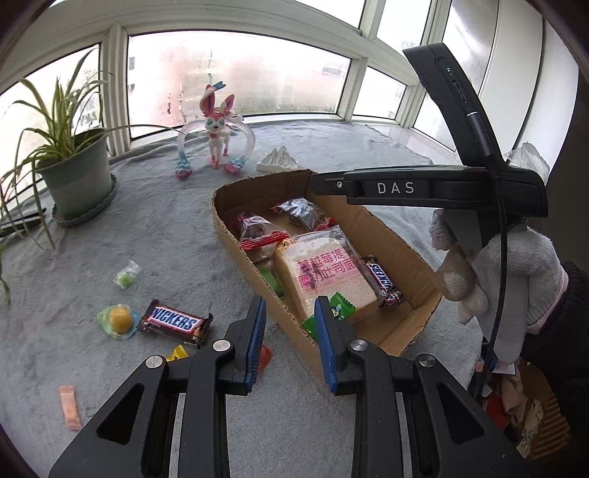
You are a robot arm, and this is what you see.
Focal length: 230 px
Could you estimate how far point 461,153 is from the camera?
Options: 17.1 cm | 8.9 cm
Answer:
8.9 cm
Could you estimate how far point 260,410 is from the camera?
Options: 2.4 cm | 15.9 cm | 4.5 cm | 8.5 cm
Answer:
15.9 cm
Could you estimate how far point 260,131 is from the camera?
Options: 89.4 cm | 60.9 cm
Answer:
60.9 cm
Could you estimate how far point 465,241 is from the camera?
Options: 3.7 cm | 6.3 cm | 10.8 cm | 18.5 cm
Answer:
10.8 cm
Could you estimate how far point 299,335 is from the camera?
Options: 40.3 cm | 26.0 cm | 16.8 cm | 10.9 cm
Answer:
16.8 cm
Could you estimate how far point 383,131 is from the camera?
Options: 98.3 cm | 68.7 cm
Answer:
98.3 cm
